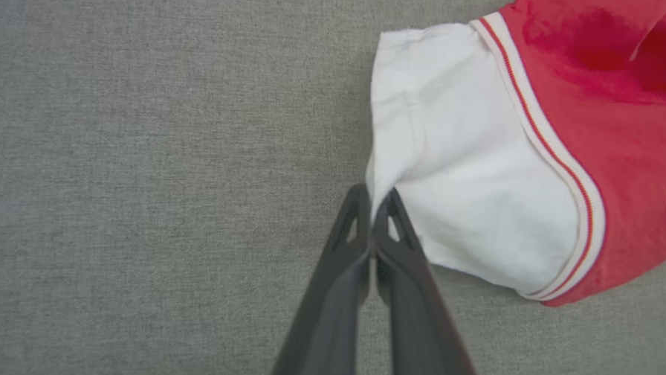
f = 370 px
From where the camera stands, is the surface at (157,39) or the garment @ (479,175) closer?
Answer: the garment @ (479,175)
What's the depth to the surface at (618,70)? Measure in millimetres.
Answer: 197mm
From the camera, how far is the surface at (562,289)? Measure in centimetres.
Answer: 15.8cm
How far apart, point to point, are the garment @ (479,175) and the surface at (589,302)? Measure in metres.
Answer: 0.112m
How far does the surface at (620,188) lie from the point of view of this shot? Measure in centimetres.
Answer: 15.8cm
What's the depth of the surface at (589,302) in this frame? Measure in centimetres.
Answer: 18.7cm
